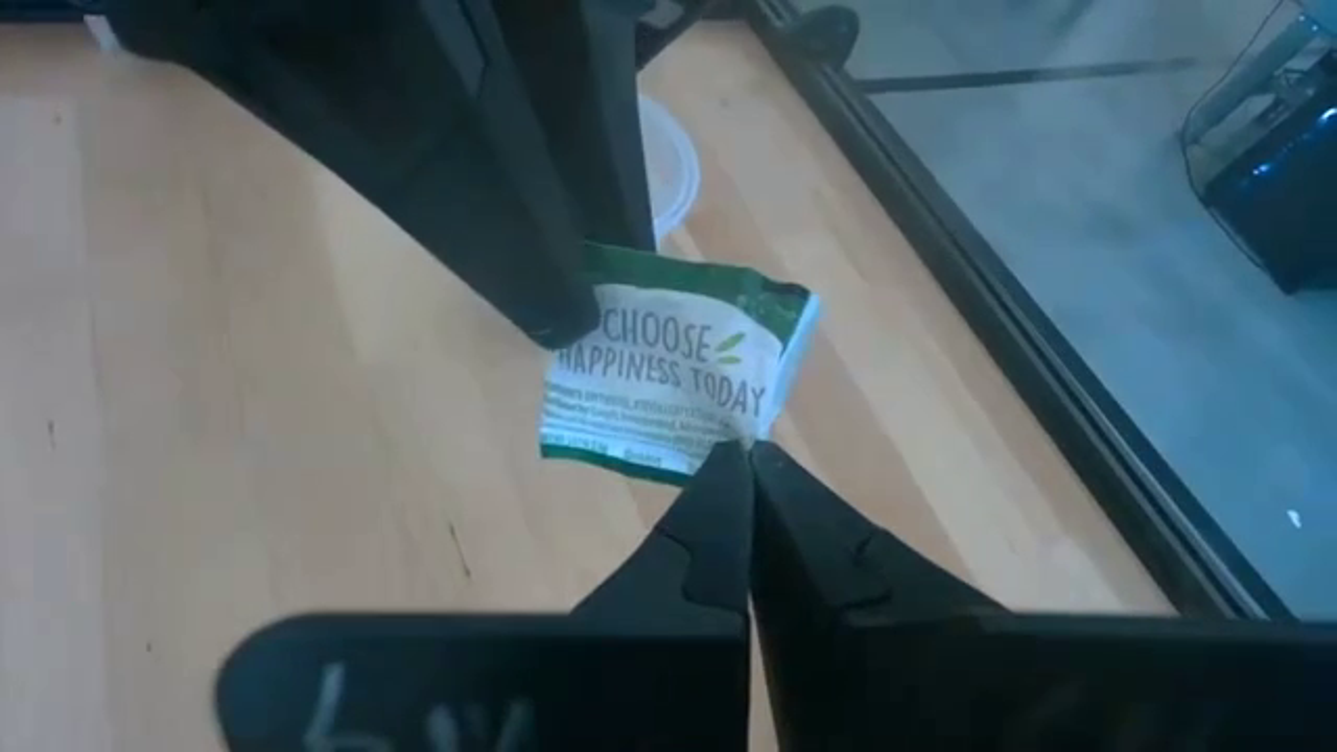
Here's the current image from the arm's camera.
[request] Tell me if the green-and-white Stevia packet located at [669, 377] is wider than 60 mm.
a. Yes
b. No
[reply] b
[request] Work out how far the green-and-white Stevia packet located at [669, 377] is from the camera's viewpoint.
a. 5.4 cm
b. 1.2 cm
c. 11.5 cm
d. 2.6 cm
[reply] c
